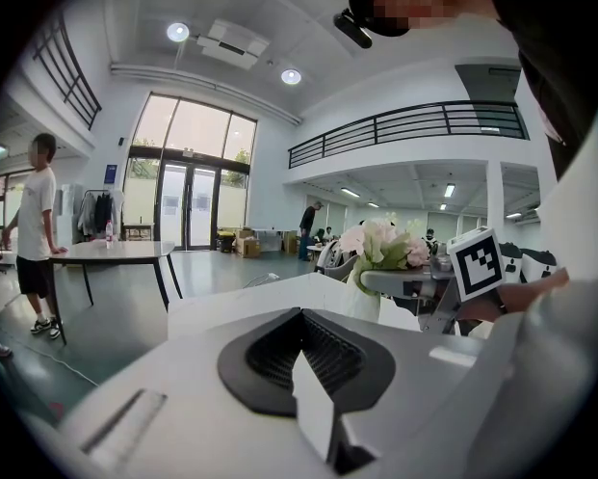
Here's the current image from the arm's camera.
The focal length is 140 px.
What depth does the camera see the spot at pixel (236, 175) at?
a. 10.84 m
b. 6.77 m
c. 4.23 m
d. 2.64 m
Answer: c
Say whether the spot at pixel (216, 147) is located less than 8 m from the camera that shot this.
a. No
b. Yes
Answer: b
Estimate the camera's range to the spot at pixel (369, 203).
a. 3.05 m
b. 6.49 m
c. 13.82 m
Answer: b
